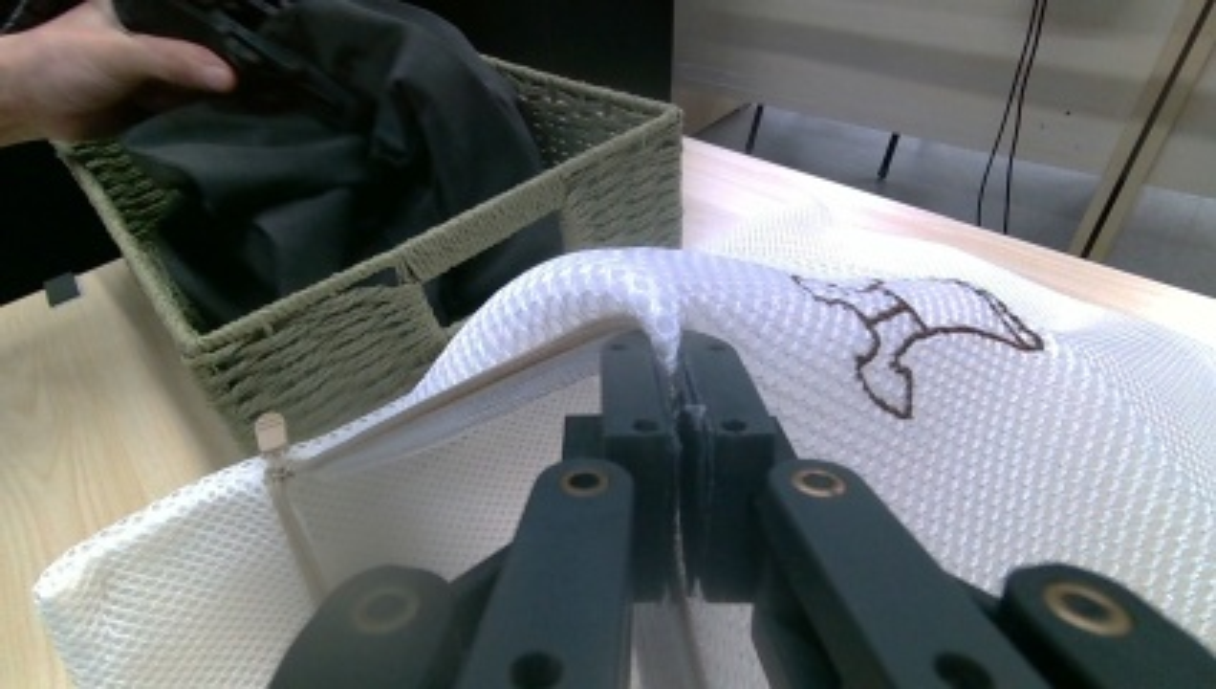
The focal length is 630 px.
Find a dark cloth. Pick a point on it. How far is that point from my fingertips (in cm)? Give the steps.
Where the fingertips would meet: at (656, 380), depth: about 11.2 cm
Dark cloth: at (311, 193), depth: about 32.5 cm
Forward = object depth - fingertip depth = 32.5 - 11.2 = 21.3 cm
Right of the fingertips: about -16.4 cm
Down from the fingertips: about -8.5 cm
Straight-line distance = sqrt(forward^2 + right^2 + down^2) = sqrt(21.3^2 + (-16.4)^2 + (-8.5)^2) = 28.2 cm
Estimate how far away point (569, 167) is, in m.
0.294
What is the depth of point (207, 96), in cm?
33.4
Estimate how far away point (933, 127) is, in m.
1.316
